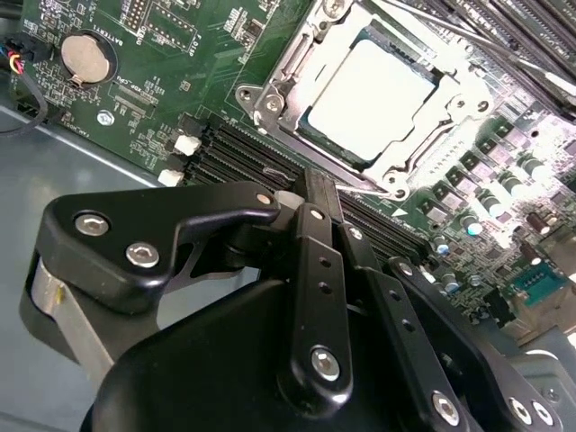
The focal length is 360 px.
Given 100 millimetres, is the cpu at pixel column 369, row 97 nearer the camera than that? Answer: no
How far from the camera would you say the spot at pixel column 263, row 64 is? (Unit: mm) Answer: The estimated depth of the spot at pixel column 263, row 64 from the camera is 157 millimetres.
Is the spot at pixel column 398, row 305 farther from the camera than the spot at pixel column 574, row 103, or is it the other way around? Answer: Of the pair the spot at pixel column 398, row 305 and the spot at pixel column 574, row 103, the one farther out is the spot at pixel column 574, row 103.
